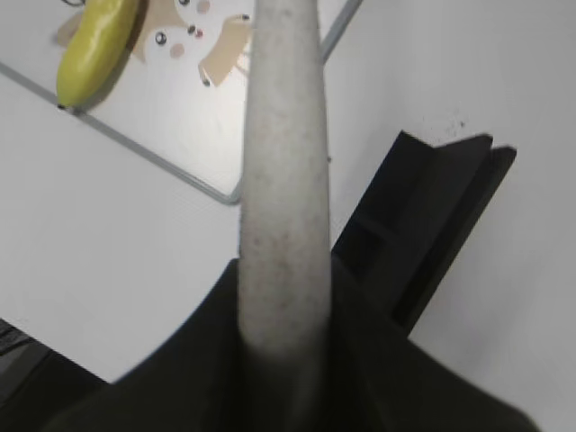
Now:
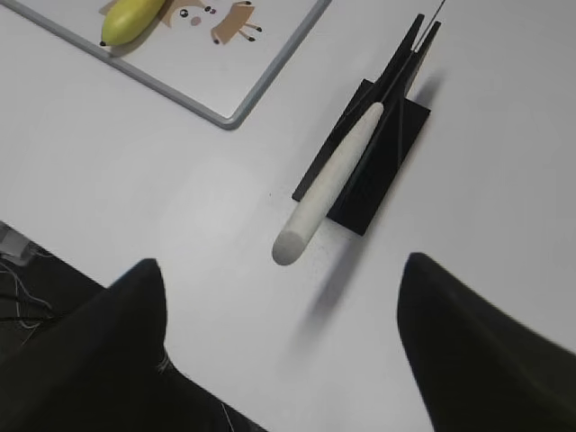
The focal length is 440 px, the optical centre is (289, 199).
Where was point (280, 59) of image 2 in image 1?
hidden
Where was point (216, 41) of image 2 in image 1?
[206, 83]
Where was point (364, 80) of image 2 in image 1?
[402, 134]
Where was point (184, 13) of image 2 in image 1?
[162, 40]
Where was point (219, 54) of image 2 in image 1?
[210, 103]
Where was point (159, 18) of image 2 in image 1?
[130, 49]
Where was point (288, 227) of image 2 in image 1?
out of view
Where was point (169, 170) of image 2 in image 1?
[166, 261]
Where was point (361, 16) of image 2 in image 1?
[403, 30]
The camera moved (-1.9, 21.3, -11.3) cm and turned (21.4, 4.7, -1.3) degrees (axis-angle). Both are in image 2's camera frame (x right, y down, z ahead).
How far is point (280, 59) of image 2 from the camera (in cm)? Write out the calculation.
In image 1: hidden, so can't triangulate
Depth: about 47.6 cm
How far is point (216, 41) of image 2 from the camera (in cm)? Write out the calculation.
In image 1: (206, 83)
Lens distortion: small
With the camera's turn undone = (206, 83) rotated by (-21.4, -4.7, 1.3) degrees = (171, 247)
Shift in y = 247 - 41 = 206 px
Pixels from centre = 247 - 199 = 48 px
Depth = (focal length * move down - pixels from centre * move ahead) / shift = (440 * 21.3 - 48 * (-11.3)) / 206 = (9372 - (-542.4)) / 206 = 9914.4 / 206 = 48.1 cm
